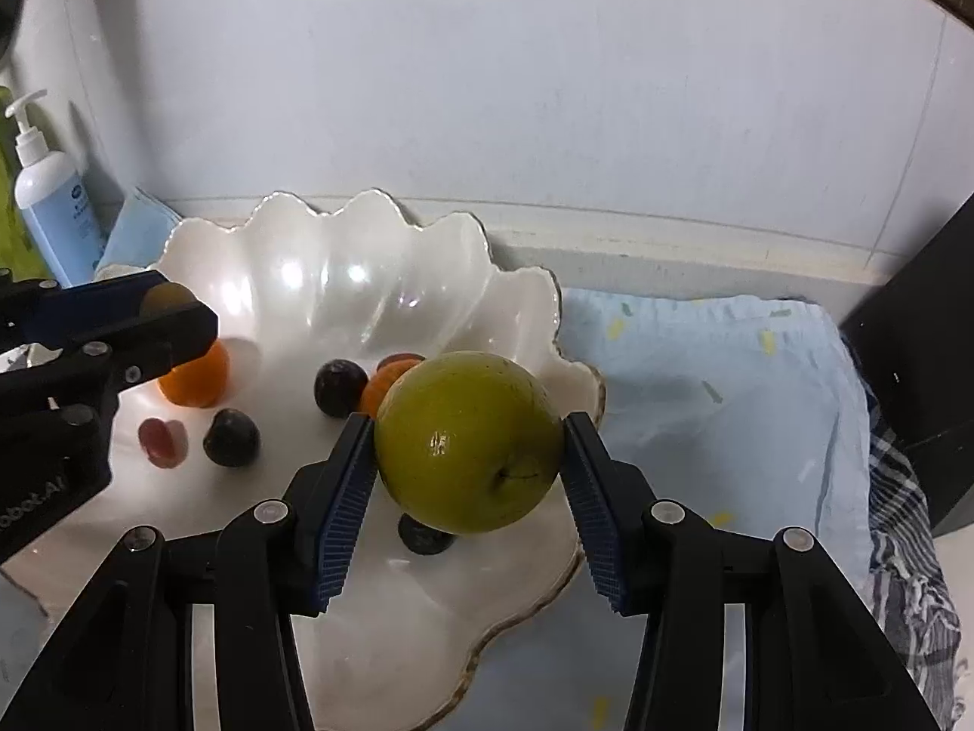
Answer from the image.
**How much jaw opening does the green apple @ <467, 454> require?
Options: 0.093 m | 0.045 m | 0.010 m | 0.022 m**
0.045 m

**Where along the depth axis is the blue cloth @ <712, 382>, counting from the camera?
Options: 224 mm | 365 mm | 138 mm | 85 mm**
224 mm

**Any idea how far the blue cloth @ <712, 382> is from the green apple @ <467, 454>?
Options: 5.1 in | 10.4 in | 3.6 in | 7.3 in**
7.3 in

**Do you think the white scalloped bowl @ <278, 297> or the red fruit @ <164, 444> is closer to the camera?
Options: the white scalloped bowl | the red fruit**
the red fruit

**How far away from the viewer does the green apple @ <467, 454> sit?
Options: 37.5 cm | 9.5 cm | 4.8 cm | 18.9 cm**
9.5 cm

